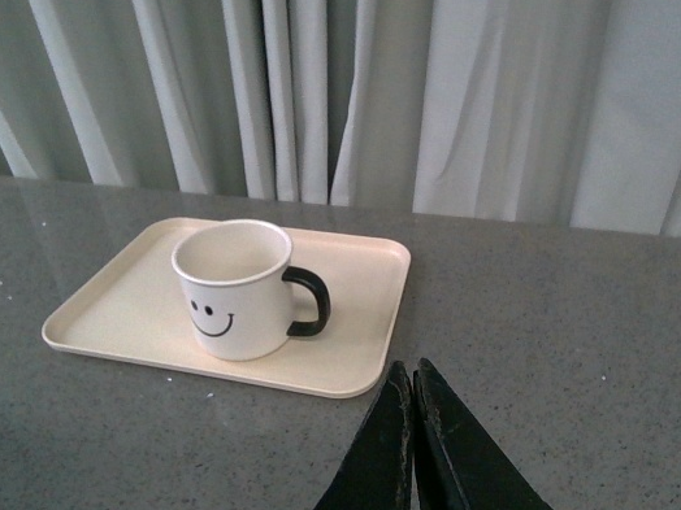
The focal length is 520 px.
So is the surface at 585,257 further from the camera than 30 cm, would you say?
Yes.

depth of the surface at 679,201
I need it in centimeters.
About 55.1 cm.

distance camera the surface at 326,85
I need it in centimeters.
About 58.7 cm.

